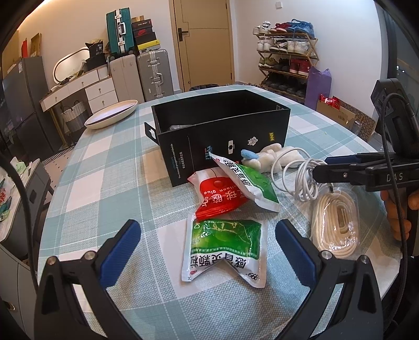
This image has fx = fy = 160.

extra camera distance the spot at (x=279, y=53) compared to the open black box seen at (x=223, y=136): 37.1 inches.
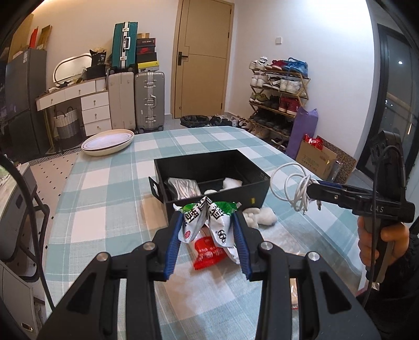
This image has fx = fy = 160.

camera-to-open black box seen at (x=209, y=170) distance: 13.4 inches.
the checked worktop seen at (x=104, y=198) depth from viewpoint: 11.0 inches.
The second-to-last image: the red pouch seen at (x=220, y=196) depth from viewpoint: 5.9 inches.
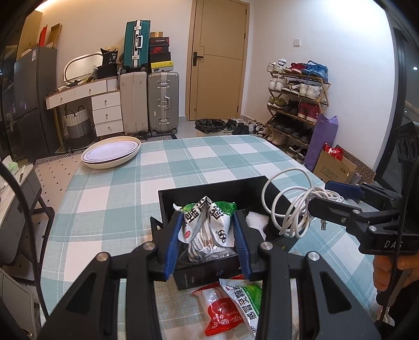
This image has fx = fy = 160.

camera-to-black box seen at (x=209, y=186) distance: 9.3 inches.
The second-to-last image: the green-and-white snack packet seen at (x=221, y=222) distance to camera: 4.3 inches.
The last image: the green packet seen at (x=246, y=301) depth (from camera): 5.0 inches.
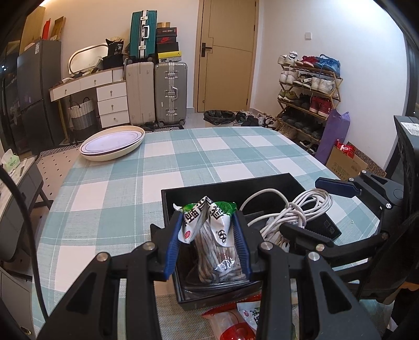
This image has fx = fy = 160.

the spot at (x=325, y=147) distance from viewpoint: 42.5 inches.
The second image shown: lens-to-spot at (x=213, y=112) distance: 103.2 inches.
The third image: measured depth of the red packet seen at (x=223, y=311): 5.0 inches.
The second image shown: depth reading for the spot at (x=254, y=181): 11.7 inches.
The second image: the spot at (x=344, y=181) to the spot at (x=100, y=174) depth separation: 28.6 inches.
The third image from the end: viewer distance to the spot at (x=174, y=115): 92.5 inches.
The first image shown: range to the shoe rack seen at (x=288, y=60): 46.6 inches.
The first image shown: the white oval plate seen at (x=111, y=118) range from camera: 14.7 inches.
